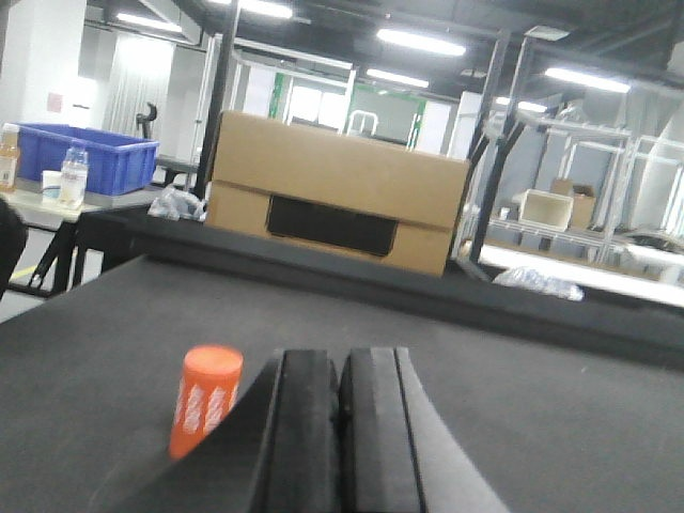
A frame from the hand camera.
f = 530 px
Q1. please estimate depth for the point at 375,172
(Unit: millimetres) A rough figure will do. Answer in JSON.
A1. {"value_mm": 923}

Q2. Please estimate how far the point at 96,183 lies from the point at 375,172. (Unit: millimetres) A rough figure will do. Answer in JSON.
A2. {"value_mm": 846}

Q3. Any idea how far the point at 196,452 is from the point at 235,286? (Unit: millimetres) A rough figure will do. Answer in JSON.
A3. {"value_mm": 804}

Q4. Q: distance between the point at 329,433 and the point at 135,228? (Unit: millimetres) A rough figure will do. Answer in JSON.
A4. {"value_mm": 904}

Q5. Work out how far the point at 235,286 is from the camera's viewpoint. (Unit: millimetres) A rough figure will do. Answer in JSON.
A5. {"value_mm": 872}

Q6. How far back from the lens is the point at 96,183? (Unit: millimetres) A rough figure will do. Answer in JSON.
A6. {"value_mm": 1404}

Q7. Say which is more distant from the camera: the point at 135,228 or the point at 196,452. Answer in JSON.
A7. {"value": "point at 135,228"}

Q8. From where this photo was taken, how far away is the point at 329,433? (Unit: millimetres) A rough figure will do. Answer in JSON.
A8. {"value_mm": 85}

